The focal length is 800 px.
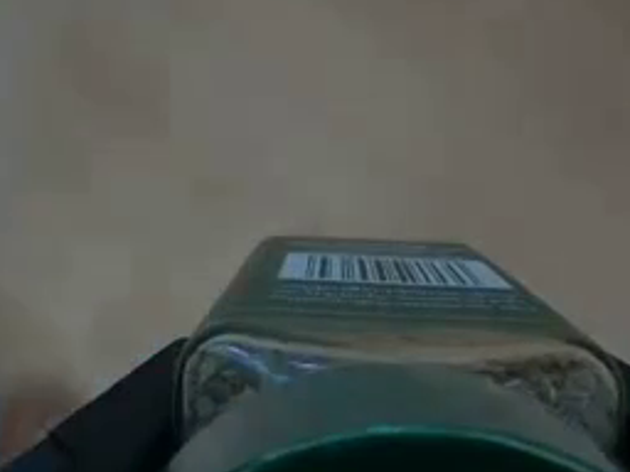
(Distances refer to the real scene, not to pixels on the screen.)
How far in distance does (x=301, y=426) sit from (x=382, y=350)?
1.9 centimetres

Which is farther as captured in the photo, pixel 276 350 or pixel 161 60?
pixel 161 60

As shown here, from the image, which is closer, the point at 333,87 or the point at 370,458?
the point at 370,458

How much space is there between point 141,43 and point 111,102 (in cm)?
2.8

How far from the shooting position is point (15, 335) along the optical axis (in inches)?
13.27

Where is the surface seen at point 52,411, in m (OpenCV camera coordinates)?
(-0.111, 0.074, 0.335)

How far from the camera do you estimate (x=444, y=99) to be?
0.317m

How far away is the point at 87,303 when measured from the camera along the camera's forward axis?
0.334m

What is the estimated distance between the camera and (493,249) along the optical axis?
315 mm

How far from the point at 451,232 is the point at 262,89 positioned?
95mm

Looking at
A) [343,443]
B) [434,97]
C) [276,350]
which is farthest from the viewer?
[434,97]

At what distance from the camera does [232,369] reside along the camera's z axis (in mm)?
79

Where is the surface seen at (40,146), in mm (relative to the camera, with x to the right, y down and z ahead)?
(-117, -38, 336)

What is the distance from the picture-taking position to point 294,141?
0.324 meters

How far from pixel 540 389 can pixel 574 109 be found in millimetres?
254

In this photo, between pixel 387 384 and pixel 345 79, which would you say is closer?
pixel 387 384

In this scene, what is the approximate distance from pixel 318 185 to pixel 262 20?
0.071 metres

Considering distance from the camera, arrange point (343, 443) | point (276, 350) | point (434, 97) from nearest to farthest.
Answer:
point (343, 443)
point (276, 350)
point (434, 97)

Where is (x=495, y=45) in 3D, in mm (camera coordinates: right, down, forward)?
(71, -75, 315)

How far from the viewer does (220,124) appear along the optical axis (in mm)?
327

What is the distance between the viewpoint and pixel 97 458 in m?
0.069

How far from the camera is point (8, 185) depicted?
0.338 m

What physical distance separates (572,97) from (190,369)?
265 millimetres
